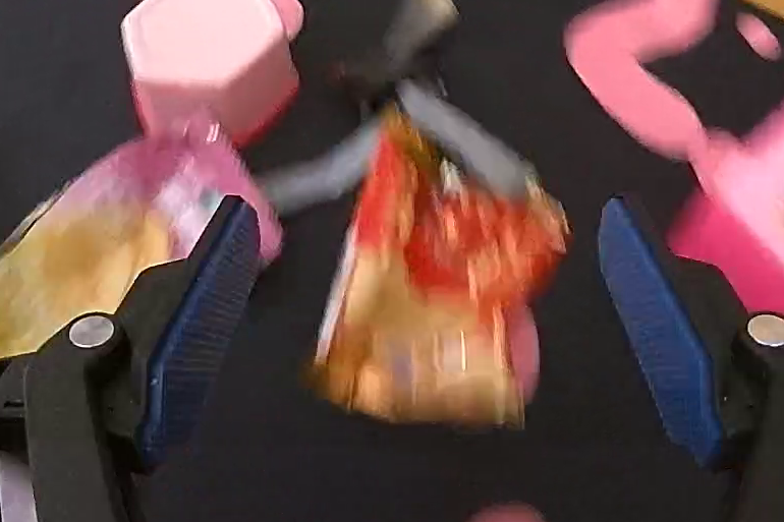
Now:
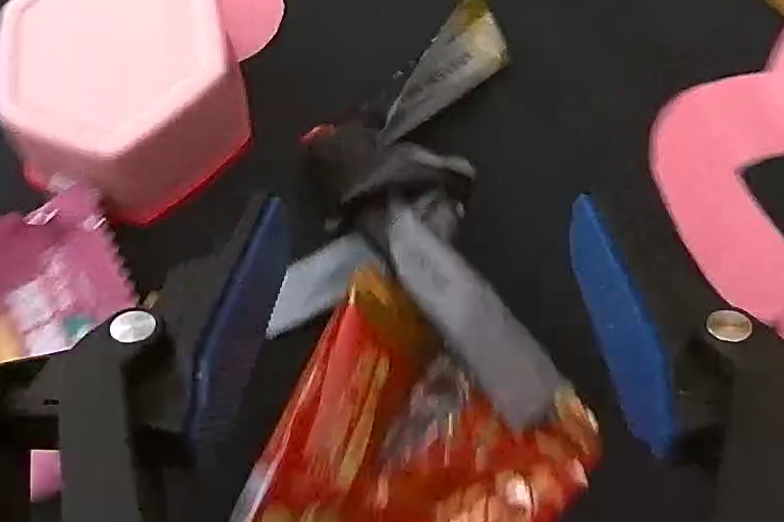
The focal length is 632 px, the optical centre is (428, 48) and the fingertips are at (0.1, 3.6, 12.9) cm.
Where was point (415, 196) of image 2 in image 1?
[415, 77]
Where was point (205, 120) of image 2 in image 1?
[272, 67]
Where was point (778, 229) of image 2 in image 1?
[674, 91]
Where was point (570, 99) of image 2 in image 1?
[504, 31]
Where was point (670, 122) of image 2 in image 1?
[576, 32]
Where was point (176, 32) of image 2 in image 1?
[247, 13]
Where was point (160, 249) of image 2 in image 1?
[253, 161]
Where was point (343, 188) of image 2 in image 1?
[366, 92]
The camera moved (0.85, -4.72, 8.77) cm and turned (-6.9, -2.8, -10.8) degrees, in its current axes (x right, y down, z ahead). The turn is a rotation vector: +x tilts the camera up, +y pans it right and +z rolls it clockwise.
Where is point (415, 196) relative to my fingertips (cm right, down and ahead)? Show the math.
In image 1: (415, 77)
Lens distortion: small
Without the rotation = (415, 77) rotated by (6.9, 2.8, 10.8) degrees = (448, 1)
Disparity in y = 1 - 196 = -195 px
Pixels from centre = 1 - 48 = -47 px
Depth = (focal length × move down - pixels from centre × move ahead) / disparity = (632 × (-4.72) - (-47) × 8.77) / (-195) = (-2983.04 - (-412.19)) / (-195) = -2570.85 / (-195) = 13.2 cm
Right of the camera = (x - centre x) × depth / focal length = (415 - 428) × 13.2 / 632 = -0.3 cm
Down from the camera = (y - centre y) × depth / focal length = (196 - 48) × 13.2 / 632 = 3.1 cm
From the fingertips = (right, down, depth) - fingertips = (-0.3, 3.1, 13.2) - (0.1, 3.6, 12.9) = (-0.4, -0.5, 0.3) cm
If I closed now, would that point be between the fingertips? yes
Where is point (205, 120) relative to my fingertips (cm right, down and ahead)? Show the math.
In image 1: (272, 67)
Lens distortion: small
Without the rotation = (272, 67) rotated by (6.9, 2.8, 10.8) degrees = (310, -35)
Disparity in y = -35 - 120 = -155 px
Pixels from centre = -35 - 48 = -83 px
Depth = (focal length × move down - pixels from centre × move ahead) / disparity = (632 × (-4.72) - (-83) × 8.77) / (-155) = (-2983.04 - (-727.91)) / (-155) = -2255.13 / (-155) = 14.5 cm
Right of the camera ≈ -5.4 cm
Down from the camera ≈ 1.8 cm
From the fingertips = (right, down, depth) - fingertips = (-5.4, 1.8, 14.5) - (0.1, 3.6, 12.9) = (-5.5, -1.8, 1.6) cm
If I closed now, would that point be between the fingertips? no
